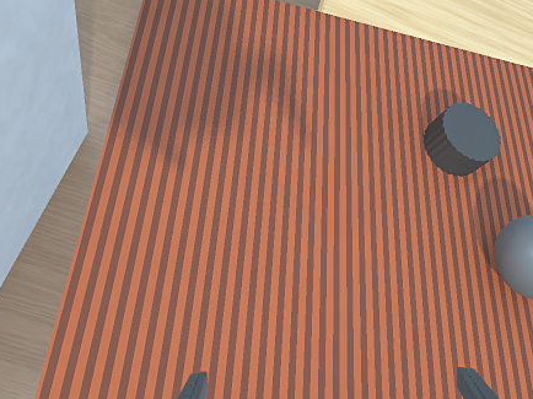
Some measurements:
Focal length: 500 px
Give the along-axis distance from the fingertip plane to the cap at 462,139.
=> around 215mm
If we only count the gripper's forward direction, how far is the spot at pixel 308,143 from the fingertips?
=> around 207mm
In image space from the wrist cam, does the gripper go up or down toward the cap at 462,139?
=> up
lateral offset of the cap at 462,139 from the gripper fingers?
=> 111mm to the right
